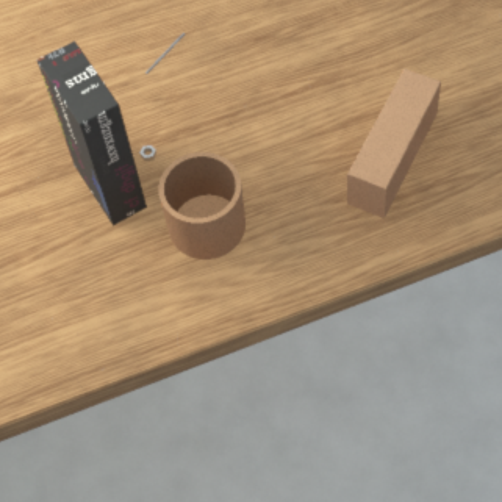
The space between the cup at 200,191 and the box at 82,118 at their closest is 2.3 centimeters.
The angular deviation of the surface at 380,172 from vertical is 90°.
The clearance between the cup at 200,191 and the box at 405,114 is 9.2 centimeters.
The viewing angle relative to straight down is 28°.
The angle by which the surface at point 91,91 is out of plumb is 90°.
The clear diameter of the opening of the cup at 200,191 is 6.1 centimeters.
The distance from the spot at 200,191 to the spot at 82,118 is 17.3 centimeters.
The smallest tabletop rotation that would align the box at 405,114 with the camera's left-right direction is 63°.
